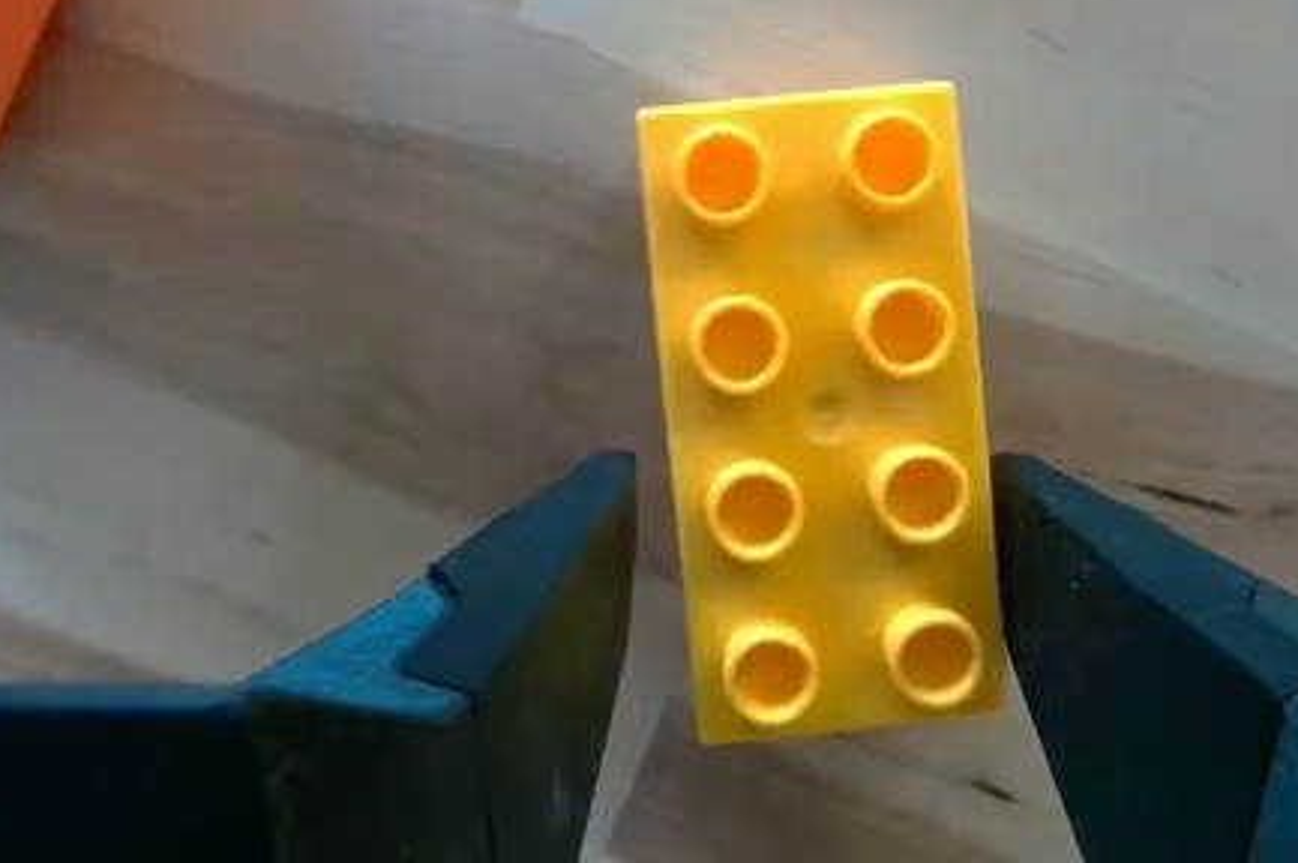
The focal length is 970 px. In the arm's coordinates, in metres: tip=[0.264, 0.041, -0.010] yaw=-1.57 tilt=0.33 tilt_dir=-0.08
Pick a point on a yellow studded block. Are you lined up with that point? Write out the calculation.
Yellow studded block: pixel (813, 298)
Going straight down, the gripper lands at: (826, 501)
Offset right in the picture ≈ -0.002 m
Offset up in the picture ≈ 0.022 m
Picture right, in the arm's axes = (cos(yaw), sin(yaw)) = (cos(-1.57), sin(-1.57)) = (0.001, -1.000)
Picture up, in the arm's axes = (-sin(yaw), cos(yaw)) = (1.000, 0.001)
Move = offset right × picture right + offset up × picture up = -0.002 × (0.001, -1.000) + 0.022 × (1.000, 0.001) = (0.022, 0.002) m
Target = tip + move = (0.264, 0.041) + (0.022, 0.002) = (0.286, 0.043) m
Distance to move = √(0.022² + 0.002²) = 0.022 m
Lined up (within 0.02 m)? 0.022 ≥ 0.02, so no
